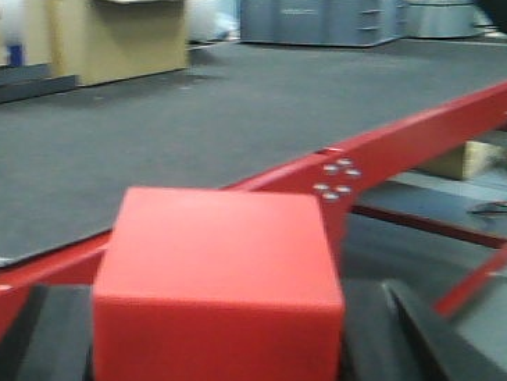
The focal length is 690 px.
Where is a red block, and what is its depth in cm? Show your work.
Position in the image: (217, 299)
Edge pixels: (95, 334), (338, 345)
Span in pixels = sqrt((338 - 95)**2 + (345 - 334)**2) = 243 px
Physical span ~ 3.4 cm
Distance from the camera = focal length * physical span / span in pixels = 690 * 3.4 / 243 = 9.7 cm
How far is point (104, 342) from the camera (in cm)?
9.3
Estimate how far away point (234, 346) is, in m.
0.094
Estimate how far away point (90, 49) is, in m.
1.768
